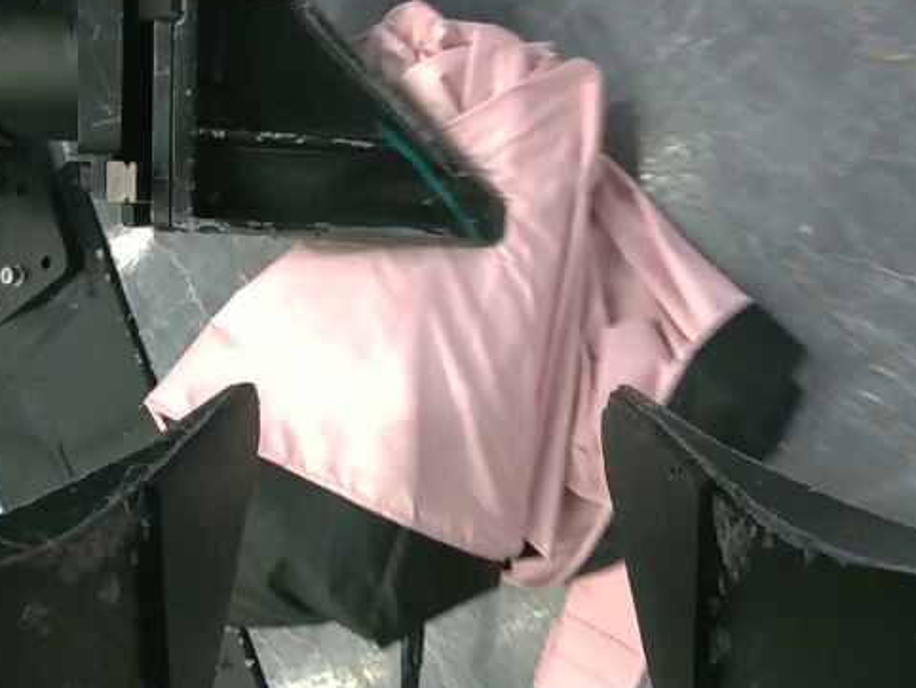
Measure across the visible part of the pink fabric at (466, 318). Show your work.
Physical span ≈ 13.1 cm
Endpoints: (356, 503), (602, 92)
Span in the image = √((602 − 356)² + (503 − 92)²) = 479 px
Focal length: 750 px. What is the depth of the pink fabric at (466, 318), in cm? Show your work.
Distance = focal length × physical span ÷ span in the image = 750 × 13.1 ÷ 479 = 20.5 cm
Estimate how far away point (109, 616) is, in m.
0.082
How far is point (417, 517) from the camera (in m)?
0.185
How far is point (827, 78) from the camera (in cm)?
21.2
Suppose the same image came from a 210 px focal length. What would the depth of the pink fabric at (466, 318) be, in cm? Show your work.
Distance = focal length × physical span ÷ span in the image = 210 × 13.1 ÷ 479 = 5.7 cm
